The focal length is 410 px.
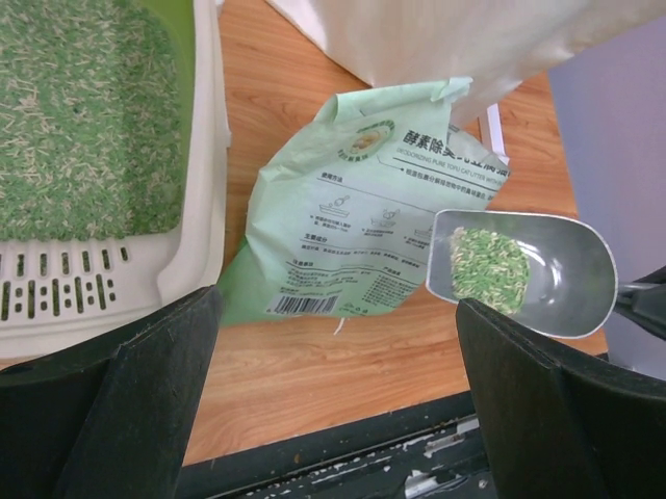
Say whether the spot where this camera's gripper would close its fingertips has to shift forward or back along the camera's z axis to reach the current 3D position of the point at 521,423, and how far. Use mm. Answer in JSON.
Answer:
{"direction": "back", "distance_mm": 54}

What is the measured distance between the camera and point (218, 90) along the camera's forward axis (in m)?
0.347

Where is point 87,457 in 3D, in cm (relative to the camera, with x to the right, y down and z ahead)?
(-4.6, 3.8, 7.4)

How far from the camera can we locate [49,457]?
0.065 m

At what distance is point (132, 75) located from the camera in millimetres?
388

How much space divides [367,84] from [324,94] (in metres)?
0.077

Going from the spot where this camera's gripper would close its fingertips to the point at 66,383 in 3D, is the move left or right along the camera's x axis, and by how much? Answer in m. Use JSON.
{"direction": "left", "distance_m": 0.045}

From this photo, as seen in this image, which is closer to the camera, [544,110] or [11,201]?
[11,201]

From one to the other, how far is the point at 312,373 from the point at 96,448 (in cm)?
37.4

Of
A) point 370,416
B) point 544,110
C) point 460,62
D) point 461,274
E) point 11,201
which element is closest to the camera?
point 461,274

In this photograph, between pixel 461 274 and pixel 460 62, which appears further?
pixel 460 62

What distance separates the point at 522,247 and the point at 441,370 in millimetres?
290

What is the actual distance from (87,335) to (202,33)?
0.226 meters

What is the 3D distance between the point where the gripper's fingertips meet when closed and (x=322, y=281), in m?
0.208

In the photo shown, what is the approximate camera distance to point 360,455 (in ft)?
1.480

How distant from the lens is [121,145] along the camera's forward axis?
36.5 centimetres

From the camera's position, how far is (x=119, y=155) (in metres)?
0.361

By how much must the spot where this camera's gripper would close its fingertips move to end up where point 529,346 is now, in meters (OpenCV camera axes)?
(0.046, 0.004, -0.053)

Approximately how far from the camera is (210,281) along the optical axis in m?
0.323

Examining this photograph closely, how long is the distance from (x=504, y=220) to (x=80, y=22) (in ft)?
1.354

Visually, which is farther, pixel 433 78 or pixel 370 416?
pixel 370 416

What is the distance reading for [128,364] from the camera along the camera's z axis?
0.285ft

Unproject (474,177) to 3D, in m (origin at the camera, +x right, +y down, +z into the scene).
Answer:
(0.117, -0.066, 0.354)

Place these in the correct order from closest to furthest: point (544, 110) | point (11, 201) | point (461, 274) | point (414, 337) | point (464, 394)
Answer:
point (461, 274) → point (11, 201) → point (414, 337) → point (464, 394) → point (544, 110)

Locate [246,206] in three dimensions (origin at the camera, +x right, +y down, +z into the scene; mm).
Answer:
(-100, -50, 438)

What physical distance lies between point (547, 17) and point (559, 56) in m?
0.078

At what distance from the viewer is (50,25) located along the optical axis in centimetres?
35.7
